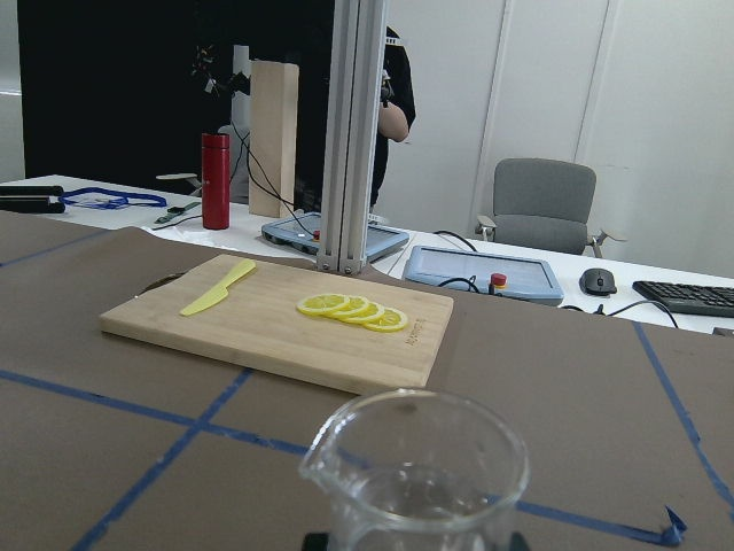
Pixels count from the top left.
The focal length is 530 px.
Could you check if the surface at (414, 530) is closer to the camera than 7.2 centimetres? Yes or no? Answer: No.
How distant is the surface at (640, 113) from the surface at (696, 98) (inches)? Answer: ~8.7 inches.
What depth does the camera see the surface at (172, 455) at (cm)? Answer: ~37.8 centimetres.
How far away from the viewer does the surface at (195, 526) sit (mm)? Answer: ~322 millimetres.
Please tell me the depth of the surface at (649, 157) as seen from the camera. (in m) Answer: ~2.349 metres.
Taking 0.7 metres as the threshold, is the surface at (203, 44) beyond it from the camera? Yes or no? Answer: Yes.
